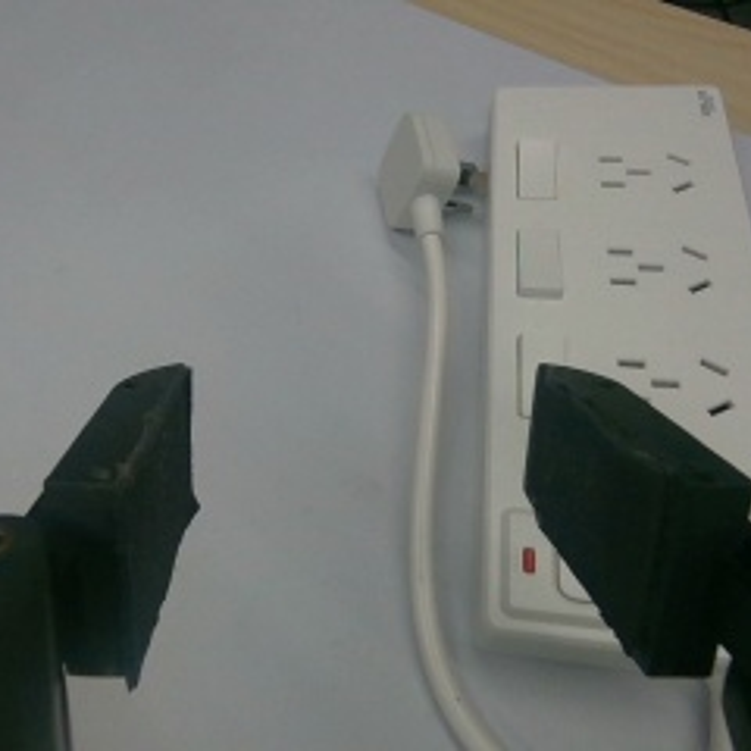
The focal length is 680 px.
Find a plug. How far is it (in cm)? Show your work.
Location: (424, 173)
Endpoints: (407, 230), (446, 127)
Span in pixels = √((446 - 407)² + (230 - 127)²) = 110 px
Physical span ≈ 4.0 cm
Distance from the camera = focal length · physical span / span in pixels = 680 · 4.0 / 110 = 24.7 cm
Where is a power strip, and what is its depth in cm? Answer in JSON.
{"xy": [630, 298], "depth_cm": 21.6}
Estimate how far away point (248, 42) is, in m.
0.354
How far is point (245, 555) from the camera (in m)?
0.216
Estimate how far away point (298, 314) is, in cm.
26.1
